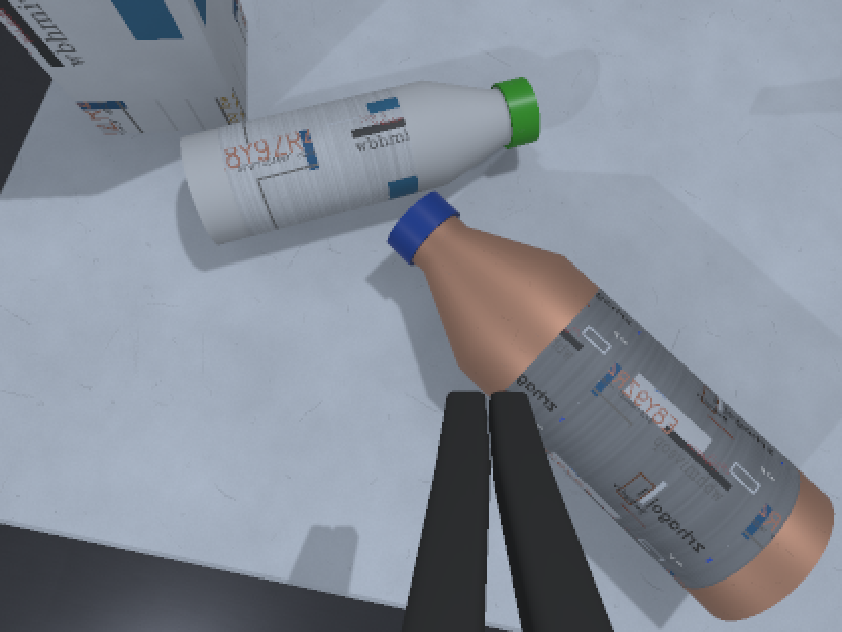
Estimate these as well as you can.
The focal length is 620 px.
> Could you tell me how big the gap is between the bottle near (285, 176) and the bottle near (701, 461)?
0.4 inches.
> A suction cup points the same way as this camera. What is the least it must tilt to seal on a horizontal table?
13 degrees.
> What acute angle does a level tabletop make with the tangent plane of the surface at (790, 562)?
10 degrees.
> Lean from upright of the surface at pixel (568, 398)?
58 degrees.
